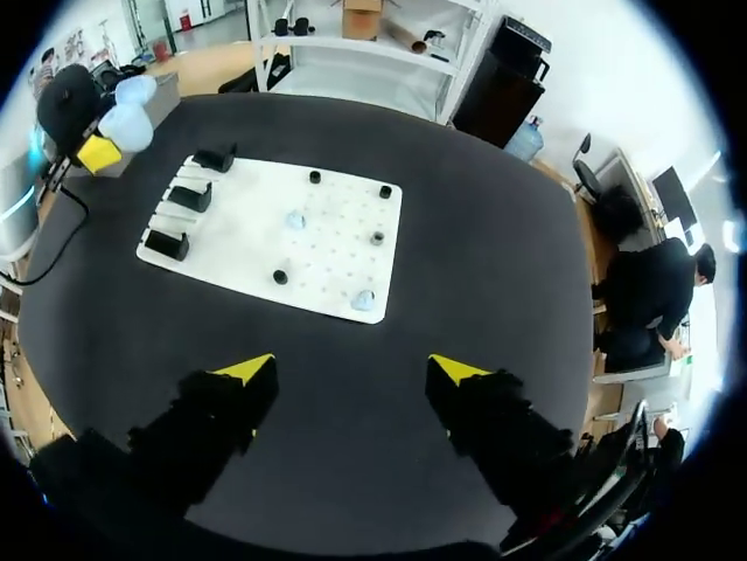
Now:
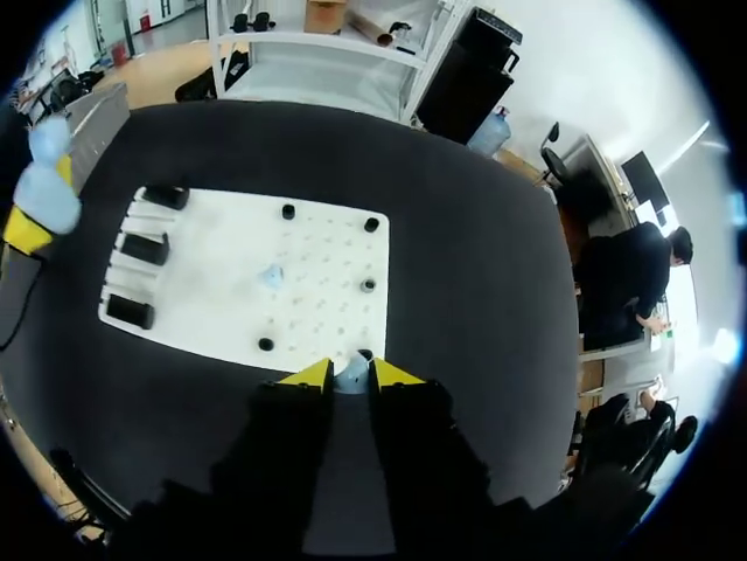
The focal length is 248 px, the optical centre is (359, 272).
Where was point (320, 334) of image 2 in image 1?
[330, 275]
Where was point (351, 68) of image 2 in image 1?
[390, 74]
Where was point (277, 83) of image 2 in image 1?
[317, 85]
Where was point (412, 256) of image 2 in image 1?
[422, 223]
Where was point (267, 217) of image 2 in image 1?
[296, 180]
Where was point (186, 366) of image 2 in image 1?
[206, 295]
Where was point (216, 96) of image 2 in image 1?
[259, 92]
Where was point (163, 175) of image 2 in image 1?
[210, 147]
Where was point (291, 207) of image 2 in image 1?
[317, 174]
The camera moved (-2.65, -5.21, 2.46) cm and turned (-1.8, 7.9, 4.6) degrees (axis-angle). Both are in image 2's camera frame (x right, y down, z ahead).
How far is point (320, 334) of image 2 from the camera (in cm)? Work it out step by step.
Match in image 1: (330, 275)
Lens distortion: small
With the camera's turn undone = (330, 275) rotated by (1.8, -7.9, -4.6) degrees = (295, 271)
Parallax in y = 271 − 334 = -63 px
Pixels from centre = 271 − 272 = -1 px
Depth = (focal length × move down − pixels from centre × move ahead) / parallax = (248 × (-5.21) − (-1) × 2.46) / (-63) = (-1292.08 − (-2.46)) / (-63) = -1289.62 / (-63) = 20.5 cm
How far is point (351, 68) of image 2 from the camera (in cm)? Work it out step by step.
Match in image 1: (390, 74)
Lens distortion: too large to triangulate
Estimated depth ≈ 127.8 cm
